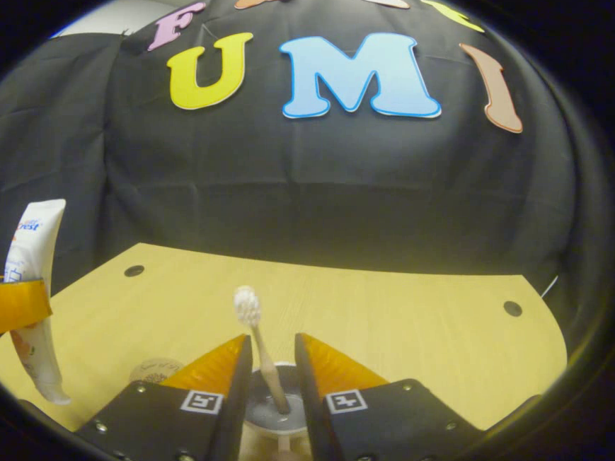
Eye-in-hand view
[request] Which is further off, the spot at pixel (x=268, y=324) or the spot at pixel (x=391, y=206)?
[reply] The spot at pixel (x=391, y=206)
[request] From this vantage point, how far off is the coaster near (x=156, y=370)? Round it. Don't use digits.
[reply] Nineteen centimetres
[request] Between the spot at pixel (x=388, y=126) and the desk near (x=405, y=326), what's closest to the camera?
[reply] The desk near (x=405, y=326)
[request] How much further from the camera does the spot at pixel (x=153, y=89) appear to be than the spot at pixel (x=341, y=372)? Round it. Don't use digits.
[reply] Forty-four centimetres
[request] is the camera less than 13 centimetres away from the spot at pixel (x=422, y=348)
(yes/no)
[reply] No
